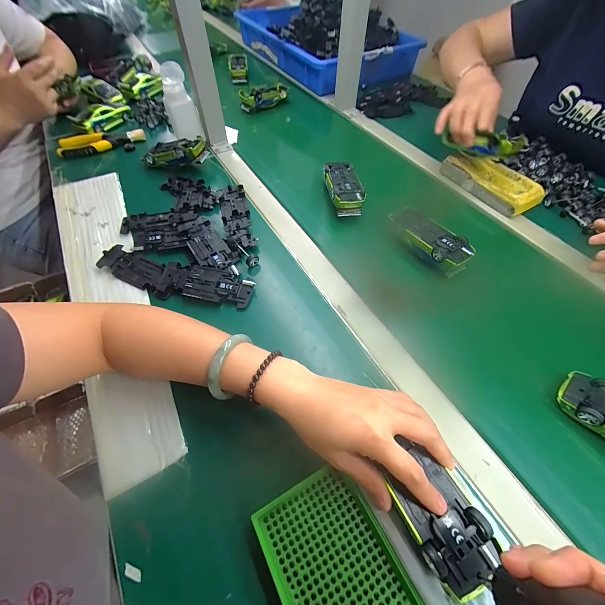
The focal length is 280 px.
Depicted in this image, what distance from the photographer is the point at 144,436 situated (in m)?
0.28

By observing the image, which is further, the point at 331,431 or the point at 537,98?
the point at 537,98

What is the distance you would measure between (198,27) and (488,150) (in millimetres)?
525

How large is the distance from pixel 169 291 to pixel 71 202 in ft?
1.01

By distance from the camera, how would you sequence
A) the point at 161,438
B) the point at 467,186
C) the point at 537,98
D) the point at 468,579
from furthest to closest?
1. the point at 537,98
2. the point at 467,186
3. the point at 161,438
4. the point at 468,579

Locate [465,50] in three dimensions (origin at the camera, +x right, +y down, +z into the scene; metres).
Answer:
(0.343, -0.531, 0.580)

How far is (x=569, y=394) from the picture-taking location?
0.30m

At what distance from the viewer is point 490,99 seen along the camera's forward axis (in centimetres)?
45.5

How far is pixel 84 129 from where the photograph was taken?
0.61 metres

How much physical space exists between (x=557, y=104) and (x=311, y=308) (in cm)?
64.5

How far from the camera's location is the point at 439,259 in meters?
0.39

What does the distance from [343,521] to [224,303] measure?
269 millimetres

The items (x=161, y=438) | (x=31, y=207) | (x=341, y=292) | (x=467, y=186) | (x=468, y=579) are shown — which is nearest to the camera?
(x=468, y=579)

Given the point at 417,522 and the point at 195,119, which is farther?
the point at 195,119

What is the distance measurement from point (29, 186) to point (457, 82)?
0.99 m

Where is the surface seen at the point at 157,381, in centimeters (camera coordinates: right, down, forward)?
(-16.0, 8.7, 30.4)

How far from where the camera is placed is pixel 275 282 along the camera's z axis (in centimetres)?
40.1

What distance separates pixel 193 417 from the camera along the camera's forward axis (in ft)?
0.96

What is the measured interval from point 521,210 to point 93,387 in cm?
67.0

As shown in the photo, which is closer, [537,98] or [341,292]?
[341,292]

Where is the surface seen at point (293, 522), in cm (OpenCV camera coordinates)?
(-0.8, 19.0, 23.8)

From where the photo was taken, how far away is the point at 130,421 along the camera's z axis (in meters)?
0.29

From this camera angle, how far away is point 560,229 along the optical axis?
471 millimetres
